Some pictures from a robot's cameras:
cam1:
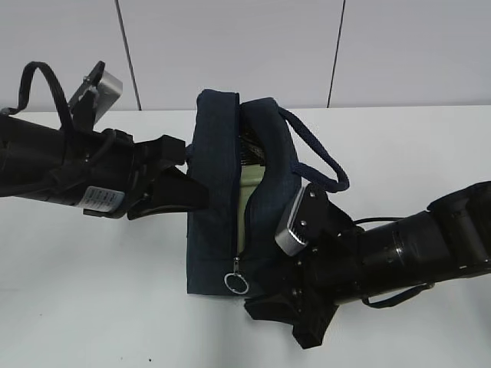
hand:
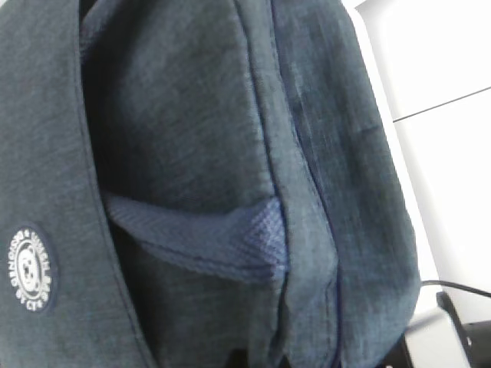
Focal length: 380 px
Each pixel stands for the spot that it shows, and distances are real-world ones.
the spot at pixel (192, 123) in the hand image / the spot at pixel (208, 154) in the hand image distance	1 cm.
